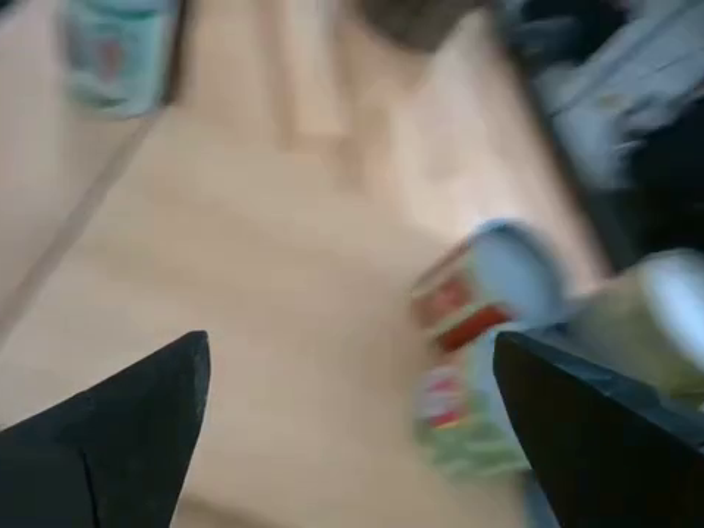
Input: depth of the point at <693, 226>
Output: 2.12 metres
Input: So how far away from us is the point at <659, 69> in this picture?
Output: 3.28 metres
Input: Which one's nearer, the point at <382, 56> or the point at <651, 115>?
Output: The point at <382, 56>
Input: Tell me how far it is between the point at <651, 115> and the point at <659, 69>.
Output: 0.76 metres
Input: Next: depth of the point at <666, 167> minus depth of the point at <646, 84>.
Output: -0.84 metres
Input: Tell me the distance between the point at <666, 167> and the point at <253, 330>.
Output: 2.51 metres
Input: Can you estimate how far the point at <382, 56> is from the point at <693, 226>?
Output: 2.15 metres
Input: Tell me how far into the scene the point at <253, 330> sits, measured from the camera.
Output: 0.24 metres
